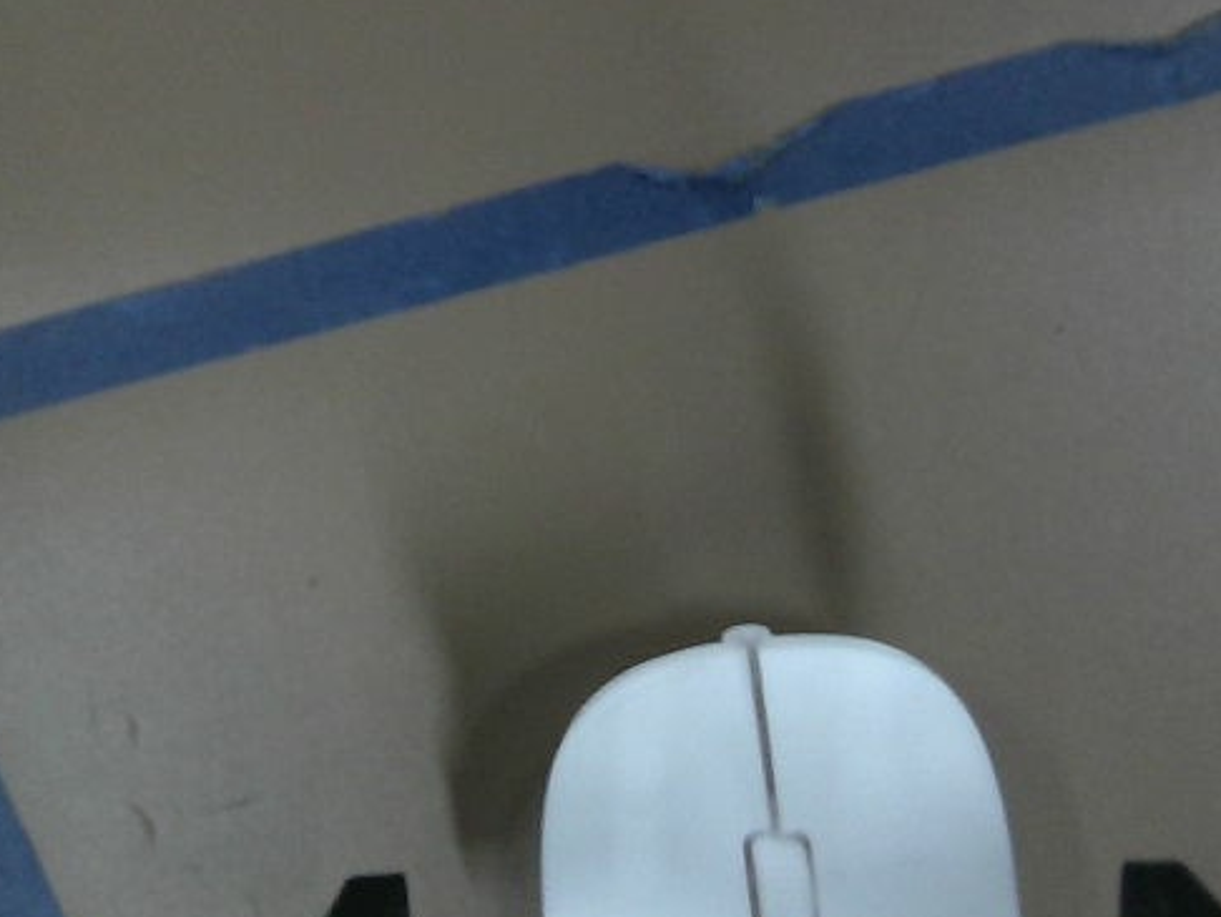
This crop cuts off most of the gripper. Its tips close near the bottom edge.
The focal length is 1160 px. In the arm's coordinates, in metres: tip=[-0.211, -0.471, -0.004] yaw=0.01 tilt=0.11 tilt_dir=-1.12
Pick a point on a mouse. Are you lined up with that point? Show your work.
Mouse: pixel (780, 880)
Spot straight below the gripper: (759, 900)
Offset right in the picture ~ 0.000 m
Offset up in the picture ~ 0.014 m
Picture right, in the arm's axes = (cos(yaw), sin(yaw)) = (cos(0.01), sin(0.01)) = (1.000, 0.010)
Picture up, in the arm's axes = (-sin(yaw), cos(yaw)) = (-0.010, 1.000)
Move = offset right * picture right + offset up * picture up = 0.000 * (1.000, 0.010) + 0.014 * (-0.010, 1.000) = (0.000, 0.014) m
New position = tip + move = (-0.211, -0.471) + (0.000, 0.014) = (-0.211, -0.457) m
Length of the move = sqrt(0.000**2 + 0.014**2) = 0.014 m
Lined up (within 0.02 m)? 0.014 < 0.02, so yes
